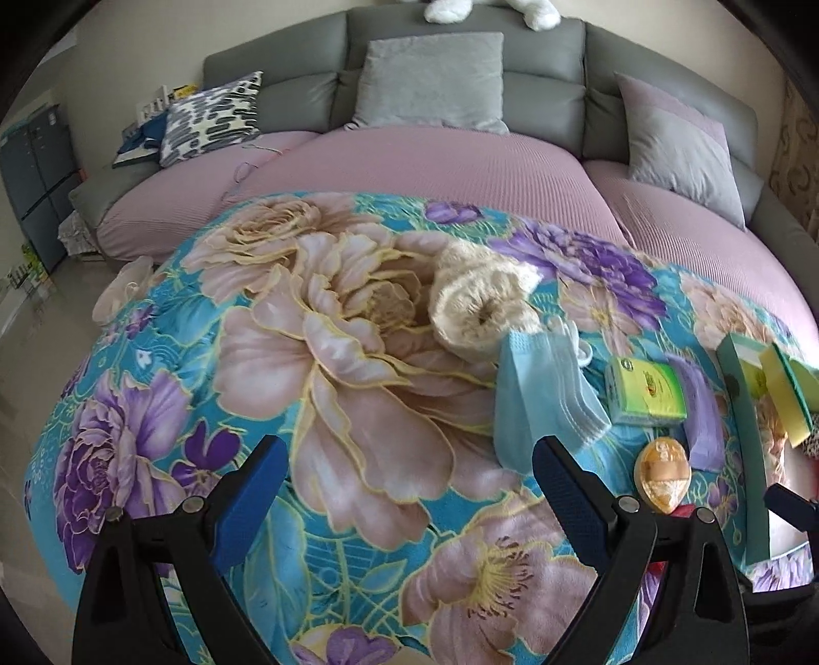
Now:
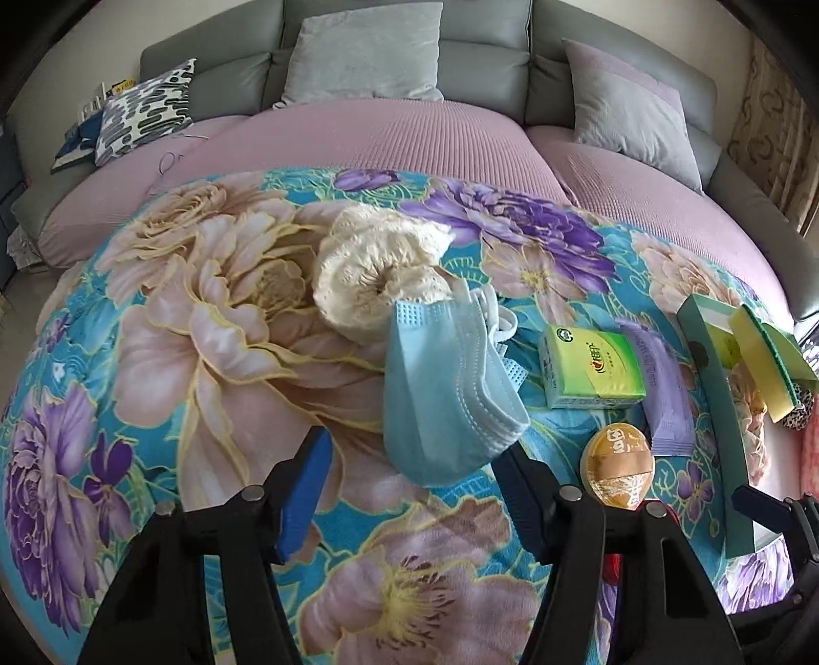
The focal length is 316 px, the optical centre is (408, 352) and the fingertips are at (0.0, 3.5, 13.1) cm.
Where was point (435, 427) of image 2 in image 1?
[543, 428]
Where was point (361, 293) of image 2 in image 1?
[468, 319]
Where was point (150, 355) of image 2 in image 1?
[260, 355]
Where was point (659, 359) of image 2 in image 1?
[699, 388]
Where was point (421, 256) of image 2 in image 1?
[516, 291]
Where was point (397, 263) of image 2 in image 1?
[498, 296]
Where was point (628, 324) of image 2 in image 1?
[675, 358]
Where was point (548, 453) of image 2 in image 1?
[610, 459]
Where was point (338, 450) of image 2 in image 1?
[449, 448]
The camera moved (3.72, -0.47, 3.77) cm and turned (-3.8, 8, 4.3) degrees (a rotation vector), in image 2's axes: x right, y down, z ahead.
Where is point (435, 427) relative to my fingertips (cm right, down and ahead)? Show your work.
Same point in image 1: (543, 428)
Lens distortion: too large to triangulate
Depth by eye ≈ 11.3 cm
Right of the camera = (x − centre x) × depth / focal length = (435 − 408) × 11.3 / 316 = 1.0 cm
Down from the camera = (y − centre y) × depth / focal length = (427 − 352) × 11.3 / 316 = 2.7 cm
Offset = (right, down, depth) − fingertips = (1.0, 2.7, 11.3) − (0.0, 3.5, 13.1) = (1.0, -0.8, -1.8) cm
Between the fingers? maybe
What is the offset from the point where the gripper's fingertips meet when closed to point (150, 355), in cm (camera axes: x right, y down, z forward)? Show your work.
Same point in image 1: (260, 355)
Lens distortion: too large to triangulate
Depth by eye ≈ 16.5 cm
Right of the camera ≈ -17.9 cm
Down from the camera ≈ 0.2 cm
Offset = (right, down, depth) − fingertips = (-17.9, 0.2, 16.5) − (0.0, 3.5, 13.1) = (-17.9, -3.3, 3.4) cm
Between the fingers? no
